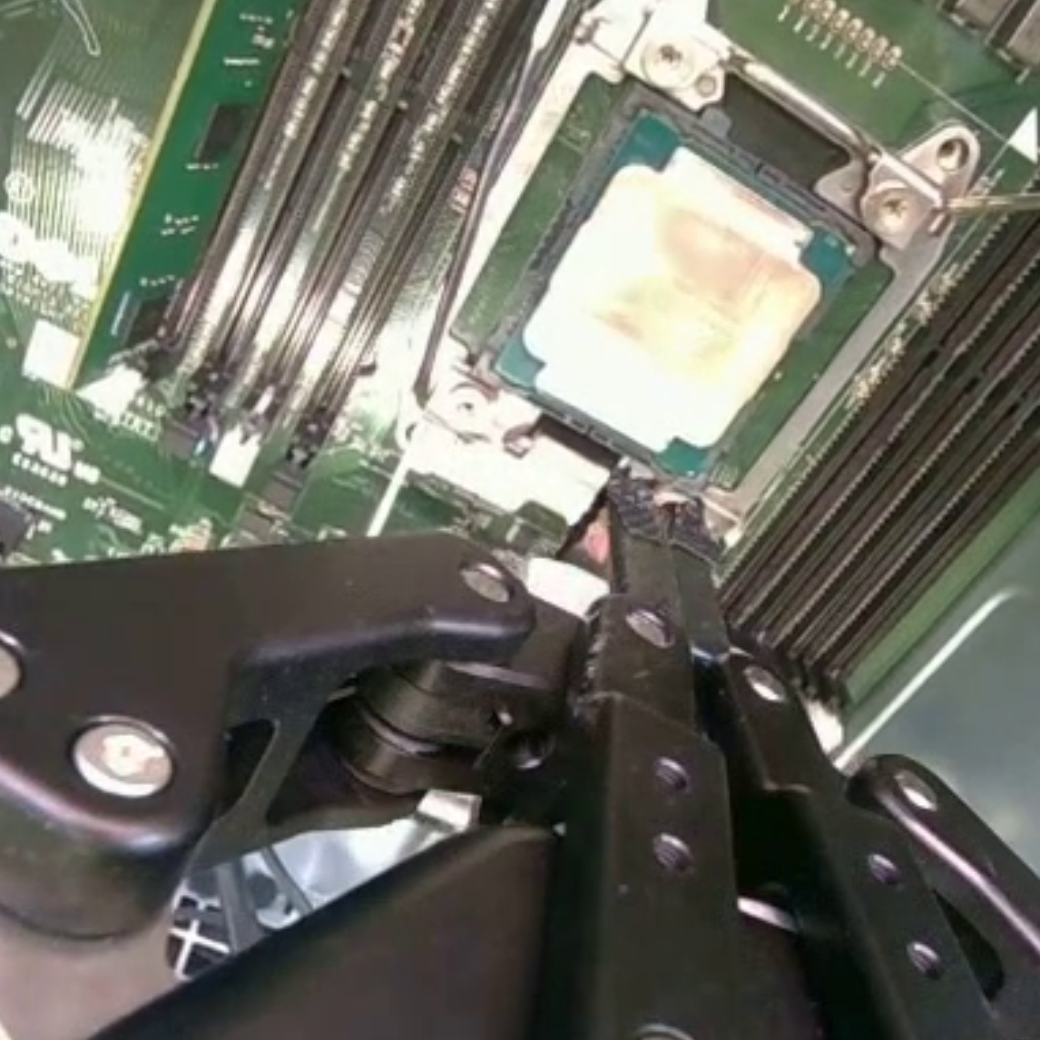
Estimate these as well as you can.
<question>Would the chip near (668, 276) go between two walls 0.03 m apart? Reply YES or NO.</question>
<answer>NO</answer>
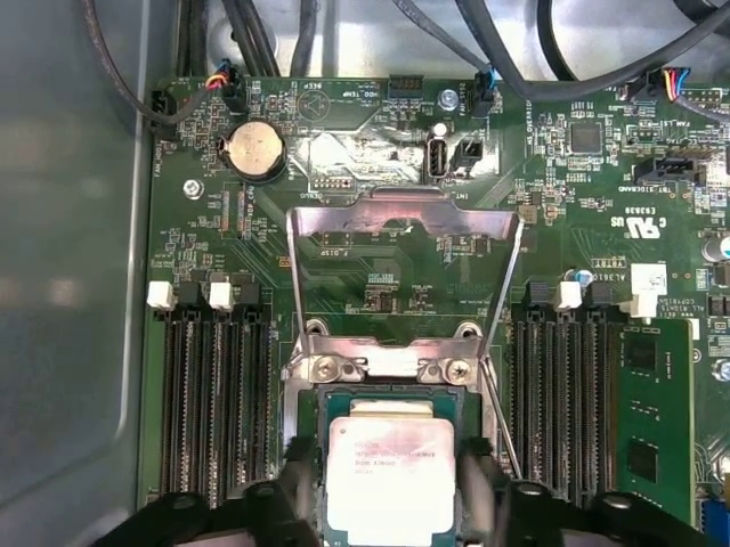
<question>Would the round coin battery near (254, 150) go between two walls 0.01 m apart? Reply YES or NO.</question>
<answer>NO</answer>
